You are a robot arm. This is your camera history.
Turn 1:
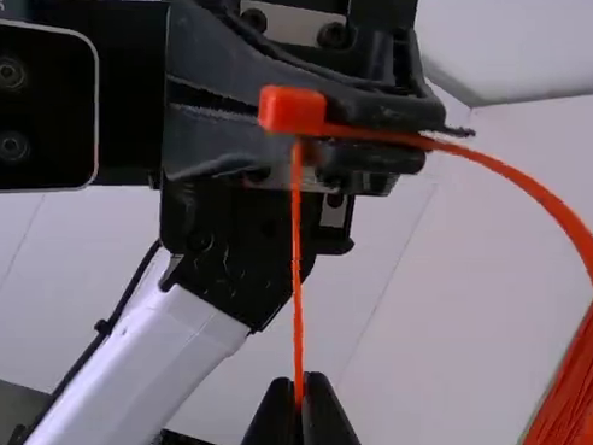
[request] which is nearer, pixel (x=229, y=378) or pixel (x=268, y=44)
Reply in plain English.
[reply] The nearer to the camera, of pixel (x=229, y=378) and pixel (x=268, y=44), is pixel (x=268, y=44).
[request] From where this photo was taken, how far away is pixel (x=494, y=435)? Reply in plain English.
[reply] Pixel (x=494, y=435) is at a depth of 55.5 centimeters.
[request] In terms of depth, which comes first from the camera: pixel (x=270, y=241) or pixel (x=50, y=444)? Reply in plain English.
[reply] Comparing pixel (x=270, y=241) and pixel (x=50, y=444), the smaller distance from the camera belongs to pixel (x=270, y=241).
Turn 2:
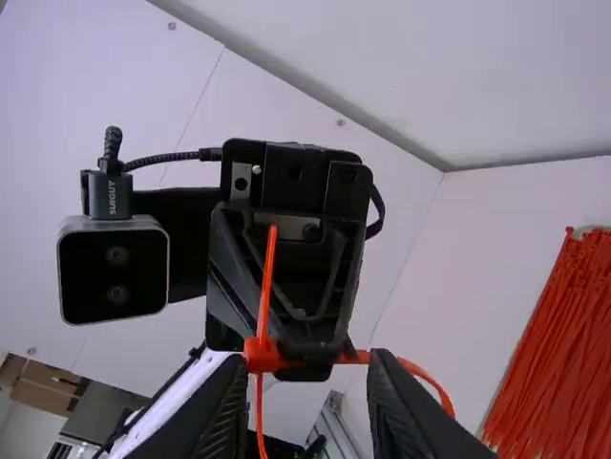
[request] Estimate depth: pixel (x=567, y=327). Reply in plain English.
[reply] The camera is separated from pixel (x=567, y=327) by 49.6 centimeters.
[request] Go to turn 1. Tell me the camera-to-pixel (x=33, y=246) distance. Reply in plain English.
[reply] The z-distance from the camera to pixel (x=33, y=246) is 72.1 centimeters.
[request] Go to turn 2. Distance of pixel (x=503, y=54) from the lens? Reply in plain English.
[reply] Pixel (x=503, y=54) sits 50.8 centimeters from the camera.
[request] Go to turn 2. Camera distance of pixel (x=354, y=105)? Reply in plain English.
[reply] Looking through the camera, pixel (x=354, y=105) is about 88.9 centimeters away.
